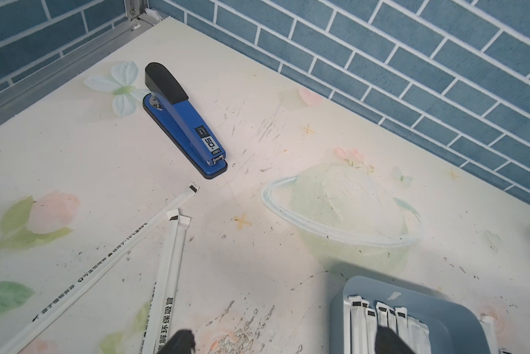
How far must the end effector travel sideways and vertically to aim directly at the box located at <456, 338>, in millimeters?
Right by 217 mm; down by 209 mm
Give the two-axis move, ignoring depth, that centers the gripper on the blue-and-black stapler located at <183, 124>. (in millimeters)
Left by 123 mm; up by 13 mm
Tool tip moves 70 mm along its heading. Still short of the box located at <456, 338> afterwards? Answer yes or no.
Yes
